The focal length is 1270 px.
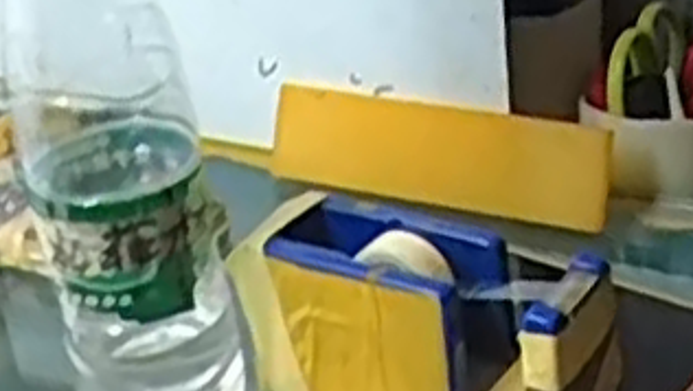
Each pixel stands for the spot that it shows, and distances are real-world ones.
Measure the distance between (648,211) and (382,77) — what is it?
15.8 centimetres

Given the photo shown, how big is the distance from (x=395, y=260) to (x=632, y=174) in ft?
0.78

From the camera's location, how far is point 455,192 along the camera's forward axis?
642 millimetres

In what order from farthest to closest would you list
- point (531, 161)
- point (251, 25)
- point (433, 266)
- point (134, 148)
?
point (251, 25) → point (531, 161) → point (134, 148) → point (433, 266)

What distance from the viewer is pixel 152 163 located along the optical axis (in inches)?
19.78

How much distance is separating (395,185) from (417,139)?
0.03m

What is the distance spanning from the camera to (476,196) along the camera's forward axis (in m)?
0.64

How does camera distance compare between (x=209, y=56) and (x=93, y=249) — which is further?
(x=209, y=56)

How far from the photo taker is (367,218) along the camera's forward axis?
48.1 cm

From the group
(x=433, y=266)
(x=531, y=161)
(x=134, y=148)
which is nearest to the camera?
(x=433, y=266)

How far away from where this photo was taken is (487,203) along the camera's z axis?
63.1 cm

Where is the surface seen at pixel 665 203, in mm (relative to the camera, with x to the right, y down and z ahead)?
(161, 4, 633)

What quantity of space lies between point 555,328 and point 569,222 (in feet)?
0.70

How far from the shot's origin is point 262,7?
68.6 centimetres

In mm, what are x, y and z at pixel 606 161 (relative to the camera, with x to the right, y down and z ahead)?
(125, -16, 608)

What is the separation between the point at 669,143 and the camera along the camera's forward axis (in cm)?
62.2

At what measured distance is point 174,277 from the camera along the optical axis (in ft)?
1.51

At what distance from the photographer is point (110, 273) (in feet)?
1.48

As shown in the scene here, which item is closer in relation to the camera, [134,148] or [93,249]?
[93,249]

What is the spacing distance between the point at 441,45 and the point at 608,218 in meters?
0.12

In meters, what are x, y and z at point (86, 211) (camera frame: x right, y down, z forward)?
(-0.088, 0.005, 0.443)

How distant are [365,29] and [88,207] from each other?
0.26 metres

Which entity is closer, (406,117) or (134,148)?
(134,148)
